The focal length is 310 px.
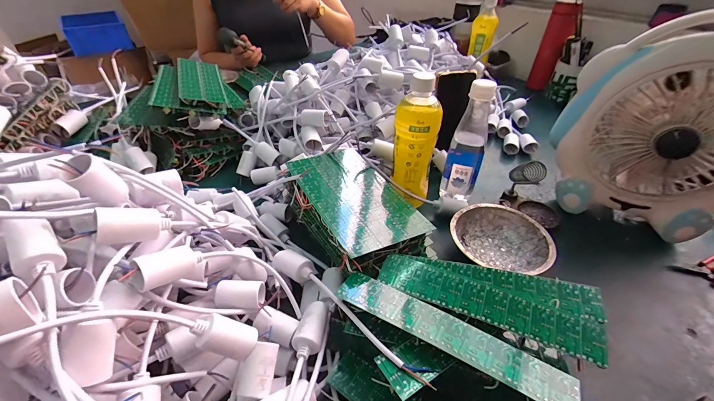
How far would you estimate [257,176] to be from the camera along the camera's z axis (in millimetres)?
534

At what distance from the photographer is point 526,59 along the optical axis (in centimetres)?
89.5

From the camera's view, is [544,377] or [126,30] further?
[126,30]

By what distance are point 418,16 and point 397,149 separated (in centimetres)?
93.7

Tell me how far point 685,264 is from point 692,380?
17.9 centimetres

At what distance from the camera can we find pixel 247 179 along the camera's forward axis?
551 mm

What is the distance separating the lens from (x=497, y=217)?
46.0 centimetres

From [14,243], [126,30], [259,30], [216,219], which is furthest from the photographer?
[126,30]

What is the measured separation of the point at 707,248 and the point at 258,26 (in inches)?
46.44

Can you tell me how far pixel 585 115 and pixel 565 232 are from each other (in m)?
0.170

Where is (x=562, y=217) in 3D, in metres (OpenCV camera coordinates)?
(0.318, 0.027, 0.482)

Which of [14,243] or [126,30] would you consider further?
[126,30]

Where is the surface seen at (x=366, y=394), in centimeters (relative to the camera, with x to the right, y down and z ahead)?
(0.9, 17.8, 28.5)

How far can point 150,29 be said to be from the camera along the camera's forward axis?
201.3 centimetres

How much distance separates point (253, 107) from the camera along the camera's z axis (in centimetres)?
59.0

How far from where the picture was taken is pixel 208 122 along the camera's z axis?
0.528m

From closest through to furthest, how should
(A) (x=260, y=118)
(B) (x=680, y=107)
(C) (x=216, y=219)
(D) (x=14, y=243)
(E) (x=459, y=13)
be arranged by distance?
(D) (x=14, y=243)
(C) (x=216, y=219)
(B) (x=680, y=107)
(A) (x=260, y=118)
(E) (x=459, y=13)

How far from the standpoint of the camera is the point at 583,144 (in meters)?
0.469

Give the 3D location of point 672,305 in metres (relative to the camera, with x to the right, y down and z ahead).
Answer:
(0.382, 0.127, 0.376)

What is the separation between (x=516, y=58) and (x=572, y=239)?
69.8cm

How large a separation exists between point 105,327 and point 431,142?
0.397m

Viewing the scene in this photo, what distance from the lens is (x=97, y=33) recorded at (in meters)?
1.948

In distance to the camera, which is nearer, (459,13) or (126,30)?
(459,13)
